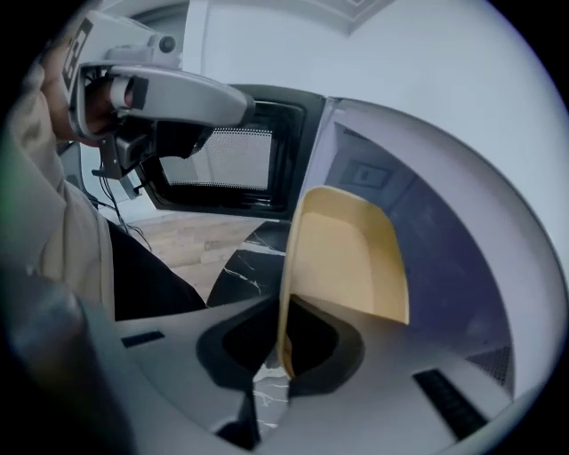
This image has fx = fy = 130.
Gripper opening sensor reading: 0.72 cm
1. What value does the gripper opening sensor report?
0.72 cm
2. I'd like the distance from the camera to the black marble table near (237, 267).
9.2 in.
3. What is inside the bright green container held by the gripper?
The container is pale yellow, not green, and it appears empty.
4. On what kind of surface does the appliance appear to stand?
A black marble-patterned surface with white veins.
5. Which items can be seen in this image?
A microwave, a container, gripper jaws, a person's arm and a handheld device.
